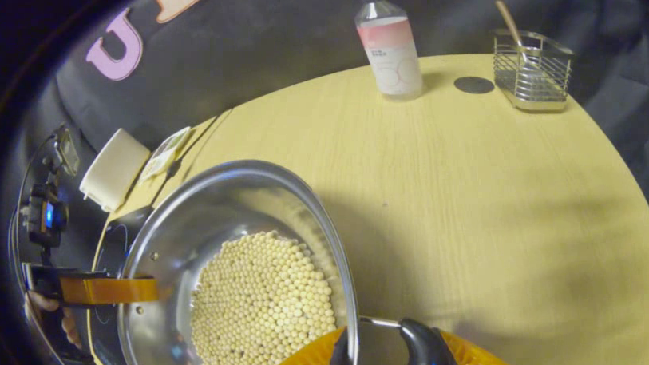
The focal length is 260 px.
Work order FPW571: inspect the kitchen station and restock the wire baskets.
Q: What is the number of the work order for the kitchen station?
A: FPW571
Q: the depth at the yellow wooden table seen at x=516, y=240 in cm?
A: 15.0 cm.
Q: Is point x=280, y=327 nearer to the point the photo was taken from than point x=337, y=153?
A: Yep.
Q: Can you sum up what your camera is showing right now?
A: A metal bowl or pan full of small, round, pale beads or beans is held over a light wooden table, with a bottle and a wire basket towards the far side.
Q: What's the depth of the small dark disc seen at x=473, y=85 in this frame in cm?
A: 30.0 cm.
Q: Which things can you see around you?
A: I can see a metal bowl or pan, small pale round pieces, a wooden table, a pink and white bottle, a wire basket, a flat dark disc, a whitish container and some letters on a dark backdrop.
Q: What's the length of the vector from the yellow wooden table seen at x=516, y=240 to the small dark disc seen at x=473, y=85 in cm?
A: 26.8 cm.
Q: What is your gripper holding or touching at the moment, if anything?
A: It seems to be touching the rim or handle of the metal bowl or pan.
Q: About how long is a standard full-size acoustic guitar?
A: A full-size acoustic guitar is about one metre long.
